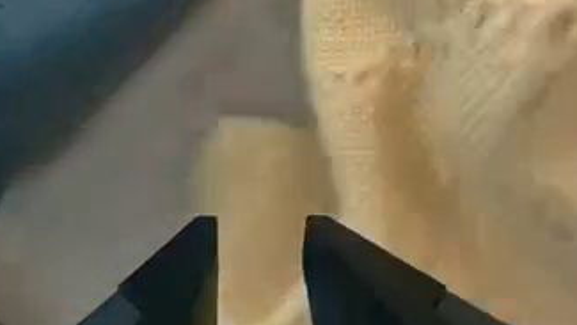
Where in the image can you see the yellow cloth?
(256,199)

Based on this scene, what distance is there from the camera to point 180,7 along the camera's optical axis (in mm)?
173

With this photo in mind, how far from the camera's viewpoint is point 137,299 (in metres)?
0.070

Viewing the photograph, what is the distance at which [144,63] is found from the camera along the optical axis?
182 millimetres

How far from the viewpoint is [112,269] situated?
0.198 meters

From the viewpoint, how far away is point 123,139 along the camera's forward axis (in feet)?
0.622

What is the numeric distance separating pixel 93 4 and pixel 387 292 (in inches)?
4.83

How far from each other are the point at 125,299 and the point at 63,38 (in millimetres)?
112

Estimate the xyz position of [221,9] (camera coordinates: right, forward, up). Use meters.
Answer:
(-0.021, 0.175, 0.047)

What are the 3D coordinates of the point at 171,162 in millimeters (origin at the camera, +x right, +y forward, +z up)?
(-39, 185, 0)

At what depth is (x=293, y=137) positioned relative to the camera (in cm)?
17.1

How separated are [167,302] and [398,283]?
0.031 metres

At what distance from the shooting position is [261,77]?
17.4 centimetres

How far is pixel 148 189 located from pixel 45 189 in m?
0.044

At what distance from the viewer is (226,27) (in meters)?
0.175
